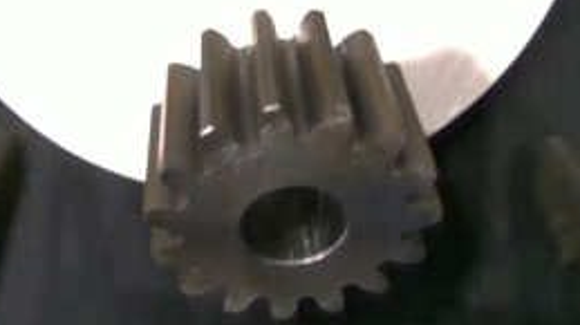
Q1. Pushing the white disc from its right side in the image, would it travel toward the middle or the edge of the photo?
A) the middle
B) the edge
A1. B)

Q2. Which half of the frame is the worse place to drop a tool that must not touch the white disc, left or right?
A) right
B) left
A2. B)

